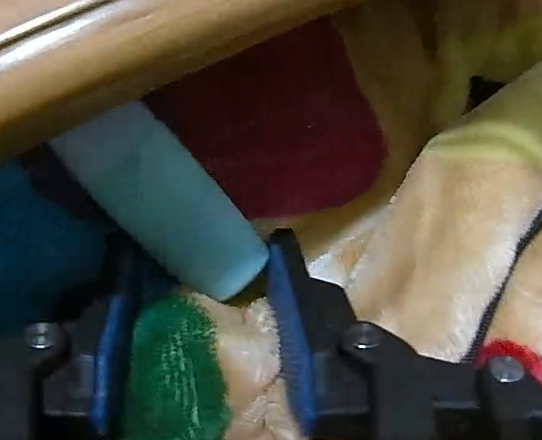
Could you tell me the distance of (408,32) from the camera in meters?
0.165

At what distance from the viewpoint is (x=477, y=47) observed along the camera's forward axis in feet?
0.597

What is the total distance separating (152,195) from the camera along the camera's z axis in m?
0.099

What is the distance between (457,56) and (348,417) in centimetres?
15.3

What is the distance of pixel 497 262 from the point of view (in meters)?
0.110

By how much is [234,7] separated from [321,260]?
8.6 centimetres

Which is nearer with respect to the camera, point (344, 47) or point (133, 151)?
point (133, 151)

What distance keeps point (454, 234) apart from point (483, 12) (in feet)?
0.403

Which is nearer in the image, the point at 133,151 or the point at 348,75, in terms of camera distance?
the point at 133,151

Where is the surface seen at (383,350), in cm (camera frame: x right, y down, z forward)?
(2.1, 2.4, 8.4)

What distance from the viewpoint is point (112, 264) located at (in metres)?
0.105

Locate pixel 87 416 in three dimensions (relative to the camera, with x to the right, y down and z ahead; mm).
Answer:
(-28, 33, 68)

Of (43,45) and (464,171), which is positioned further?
(464,171)

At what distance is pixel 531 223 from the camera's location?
0.389ft

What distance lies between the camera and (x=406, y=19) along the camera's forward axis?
6.54 inches

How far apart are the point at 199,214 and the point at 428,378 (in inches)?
2.34

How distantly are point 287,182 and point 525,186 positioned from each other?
6.9 cm

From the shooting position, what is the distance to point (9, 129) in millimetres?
62

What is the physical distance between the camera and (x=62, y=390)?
0.235ft

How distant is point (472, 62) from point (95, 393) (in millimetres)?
184

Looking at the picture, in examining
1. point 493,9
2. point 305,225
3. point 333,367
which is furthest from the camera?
point 493,9

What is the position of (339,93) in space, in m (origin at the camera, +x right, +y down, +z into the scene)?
(0.022, -0.039, 0.147)

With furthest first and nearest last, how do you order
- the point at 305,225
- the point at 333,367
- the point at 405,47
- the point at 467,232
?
the point at 405,47 > the point at 305,225 > the point at 467,232 > the point at 333,367
